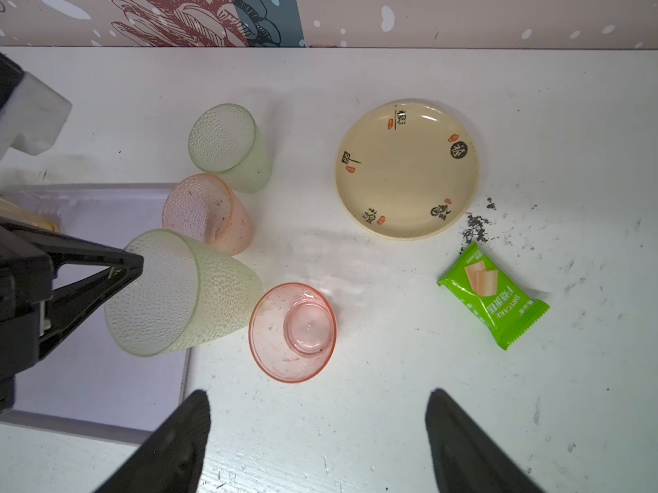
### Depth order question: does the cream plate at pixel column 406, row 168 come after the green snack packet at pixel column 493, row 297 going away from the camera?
yep

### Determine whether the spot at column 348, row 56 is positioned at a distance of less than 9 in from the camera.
nope

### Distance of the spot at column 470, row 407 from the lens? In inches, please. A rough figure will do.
Its depth is about 11 in.

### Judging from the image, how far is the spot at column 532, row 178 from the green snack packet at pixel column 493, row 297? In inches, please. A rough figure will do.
Just about 5 in.

